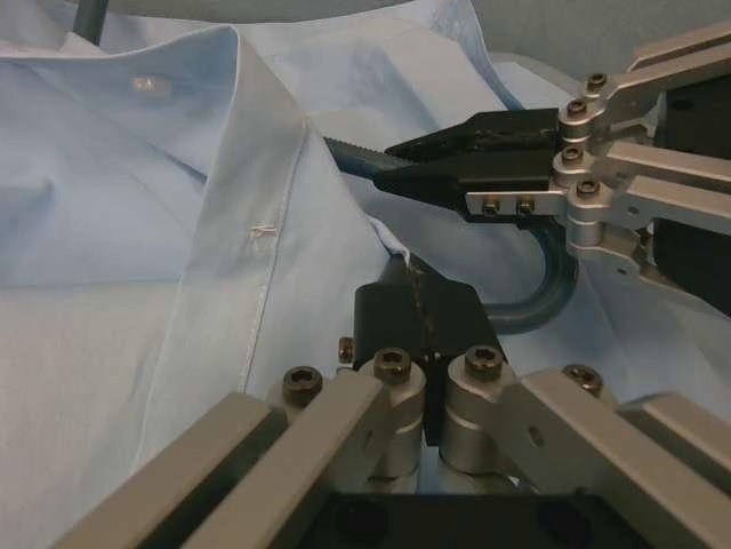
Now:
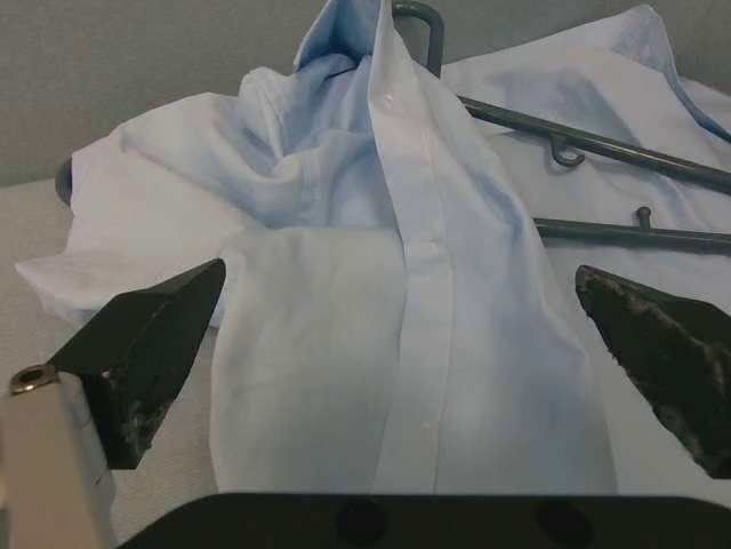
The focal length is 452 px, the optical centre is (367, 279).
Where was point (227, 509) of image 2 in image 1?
on the gripper
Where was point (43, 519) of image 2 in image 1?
out of view
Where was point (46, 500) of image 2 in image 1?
out of view
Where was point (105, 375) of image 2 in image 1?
on the gripper
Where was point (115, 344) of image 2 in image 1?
on the gripper
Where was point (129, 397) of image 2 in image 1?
on the gripper
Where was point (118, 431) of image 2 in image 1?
on the gripper
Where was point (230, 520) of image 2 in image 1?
on the gripper
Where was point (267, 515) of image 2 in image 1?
on the gripper
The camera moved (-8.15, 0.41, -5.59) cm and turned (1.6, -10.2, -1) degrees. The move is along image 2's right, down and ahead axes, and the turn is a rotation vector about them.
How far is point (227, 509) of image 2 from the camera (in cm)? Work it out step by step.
In image 1: it moves with the camera, so can't triangulate
Depth ≈ 5.2 cm
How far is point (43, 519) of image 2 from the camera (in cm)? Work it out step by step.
In image 1: out of view, so can't triangulate
Depth ≈ 5.7 cm
